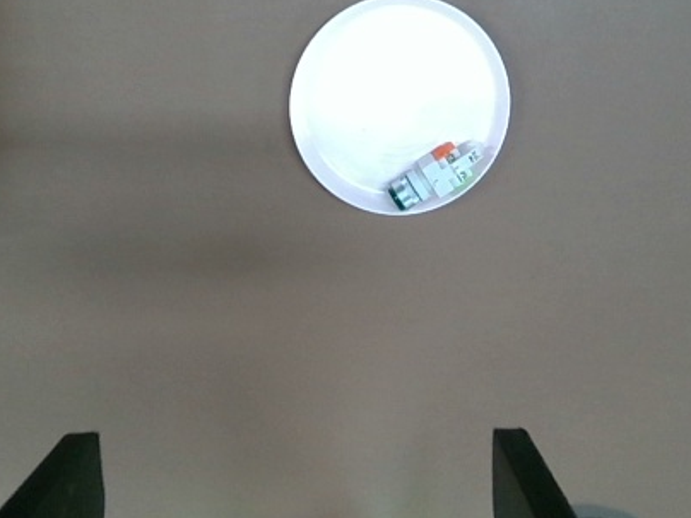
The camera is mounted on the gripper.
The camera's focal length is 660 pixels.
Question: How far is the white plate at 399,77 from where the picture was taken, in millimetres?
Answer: 562

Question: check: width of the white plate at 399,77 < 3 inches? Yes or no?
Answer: no

